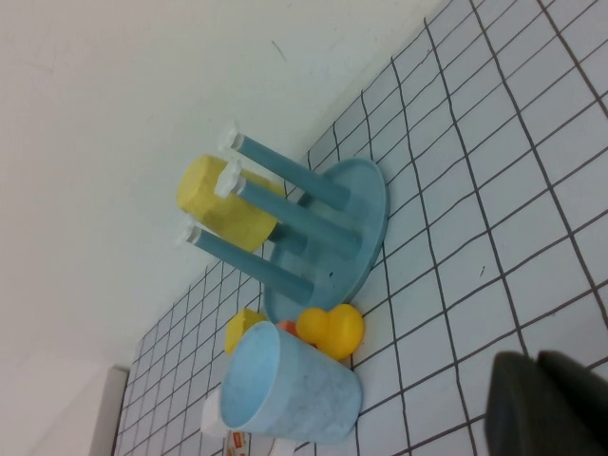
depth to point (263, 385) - 38.7 centimetres
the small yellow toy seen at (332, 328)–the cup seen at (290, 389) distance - 7.5 centimetres
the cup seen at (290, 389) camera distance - 35.2 centimetres
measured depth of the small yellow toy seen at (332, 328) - 41.5 centimetres
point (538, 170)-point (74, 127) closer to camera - point (538, 170)
